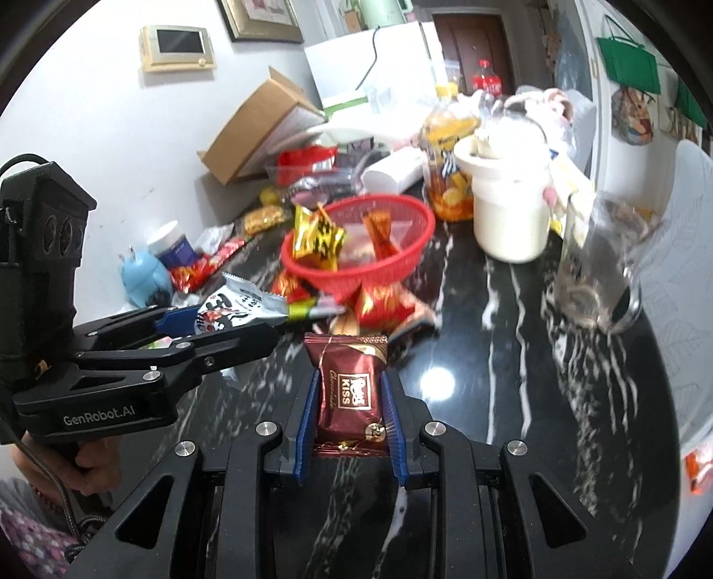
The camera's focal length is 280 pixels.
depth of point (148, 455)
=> 21.1 cm
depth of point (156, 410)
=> 7.3 cm
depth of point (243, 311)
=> 14.5 cm
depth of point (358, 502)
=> 15.8 cm
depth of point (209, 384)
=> 27.0 cm
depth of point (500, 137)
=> 19.3 cm
